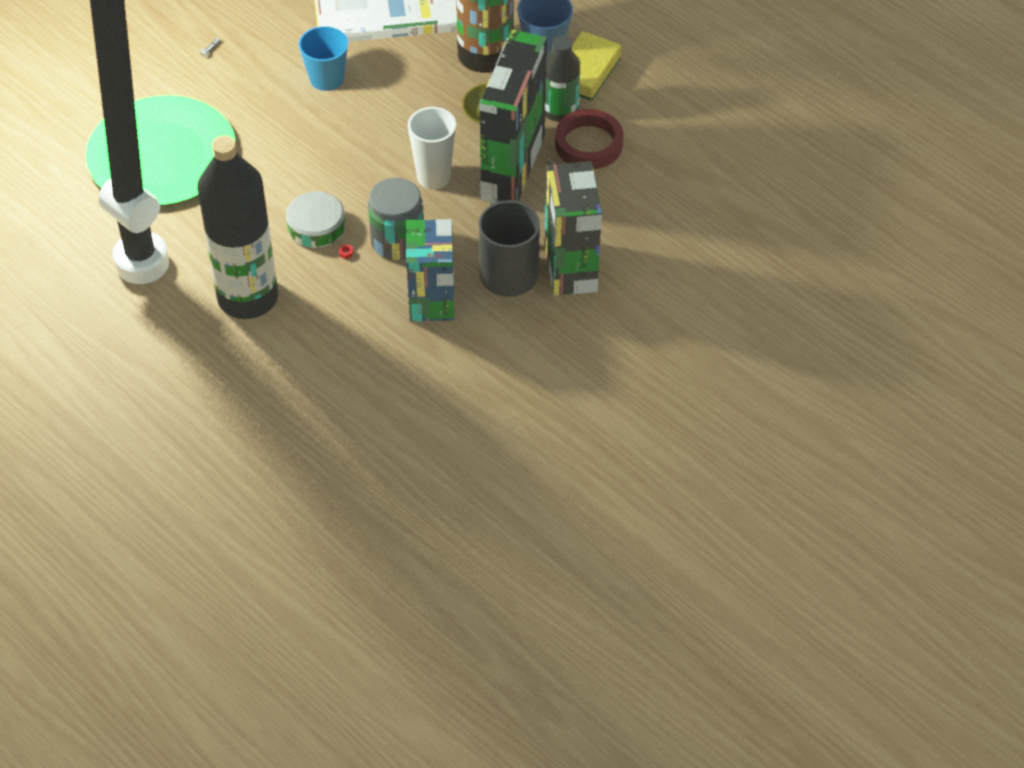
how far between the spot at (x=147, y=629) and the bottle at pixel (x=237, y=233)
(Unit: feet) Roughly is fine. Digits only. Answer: 2
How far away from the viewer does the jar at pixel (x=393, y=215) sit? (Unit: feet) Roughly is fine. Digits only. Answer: 9
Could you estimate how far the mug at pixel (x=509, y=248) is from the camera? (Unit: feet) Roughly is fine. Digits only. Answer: 9
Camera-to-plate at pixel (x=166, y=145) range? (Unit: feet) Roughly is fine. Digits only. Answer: 10
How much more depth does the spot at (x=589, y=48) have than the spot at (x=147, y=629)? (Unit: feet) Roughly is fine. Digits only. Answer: 2
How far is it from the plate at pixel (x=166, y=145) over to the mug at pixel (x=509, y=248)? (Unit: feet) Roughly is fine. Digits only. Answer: 2
